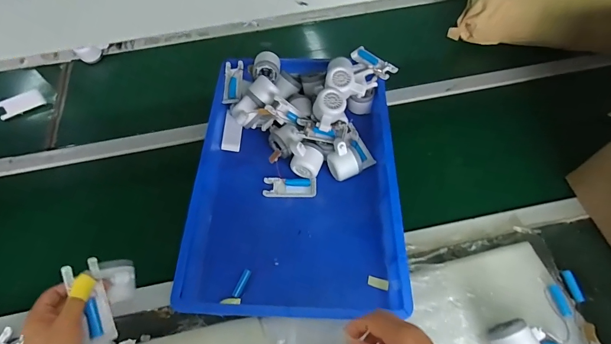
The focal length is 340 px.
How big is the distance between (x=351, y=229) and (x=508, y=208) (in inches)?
11.89

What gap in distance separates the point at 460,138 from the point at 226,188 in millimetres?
498

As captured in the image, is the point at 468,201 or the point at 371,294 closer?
the point at 371,294

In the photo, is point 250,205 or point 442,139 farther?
point 442,139

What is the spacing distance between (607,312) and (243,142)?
2.346 feet

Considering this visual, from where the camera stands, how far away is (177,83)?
3.095 feet

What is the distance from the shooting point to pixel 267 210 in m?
0.66

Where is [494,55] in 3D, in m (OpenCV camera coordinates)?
(0.494, -0.306, 0.907)

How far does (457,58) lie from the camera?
0.90m

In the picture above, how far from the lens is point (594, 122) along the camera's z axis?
615 millimetres

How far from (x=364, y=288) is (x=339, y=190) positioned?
18.7 centimetres

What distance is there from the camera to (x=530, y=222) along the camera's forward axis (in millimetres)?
644

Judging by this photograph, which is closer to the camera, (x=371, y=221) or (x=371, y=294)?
(x=371, y=294)

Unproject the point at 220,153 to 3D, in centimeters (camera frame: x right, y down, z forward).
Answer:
(-18.1, -4.0, 71.6)

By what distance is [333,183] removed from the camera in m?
0.68

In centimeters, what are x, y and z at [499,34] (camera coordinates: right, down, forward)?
(46.5, -33.0, 83.2)

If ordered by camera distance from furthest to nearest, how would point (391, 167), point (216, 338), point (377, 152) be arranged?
point (377, 152) → point (391, 167) → point (216, 338)

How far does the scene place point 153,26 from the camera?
7.80 inches

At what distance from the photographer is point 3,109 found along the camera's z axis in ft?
2.55

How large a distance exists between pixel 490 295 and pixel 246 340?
41.0cm

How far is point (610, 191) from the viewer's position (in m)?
0.58

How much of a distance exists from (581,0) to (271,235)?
0.81 metres

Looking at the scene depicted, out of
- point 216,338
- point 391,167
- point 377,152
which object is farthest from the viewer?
point 377,152
